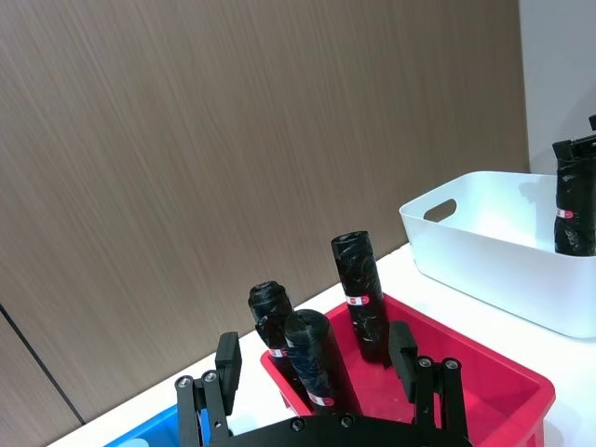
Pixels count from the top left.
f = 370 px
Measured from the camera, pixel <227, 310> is 58 cm away.
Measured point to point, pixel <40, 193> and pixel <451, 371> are 49 cm apart.
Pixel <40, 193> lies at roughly 45 cm from the camera.
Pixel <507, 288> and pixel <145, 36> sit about 56 cm from each other.
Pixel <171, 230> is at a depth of 52 cm.
